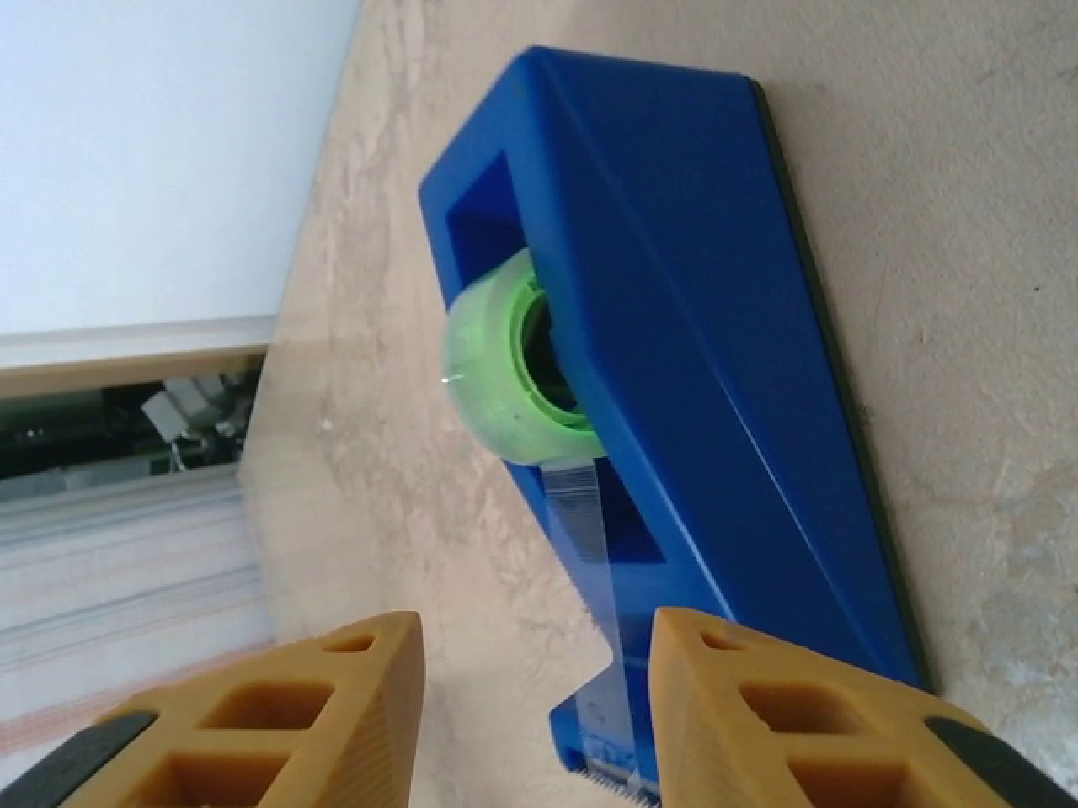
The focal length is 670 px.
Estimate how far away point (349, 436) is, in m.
0.467
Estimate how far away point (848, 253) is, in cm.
14.5
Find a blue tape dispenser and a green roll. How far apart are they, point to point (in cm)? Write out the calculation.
Blue tape dispenser: pixel (674, 303), depth ≈ 12.6 cm
Green roll: pixel (507, 362), depth ≈ 12.3 cm
Difference across the image ≈ 3.4 cm
Depth difference = 12.6 − 12.3 = 0.3 cm
Straight-line distance = √(difference across the image² + depth difference²) = √(3.4² + 0.3²) = 3.4 cm
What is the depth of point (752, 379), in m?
0.132
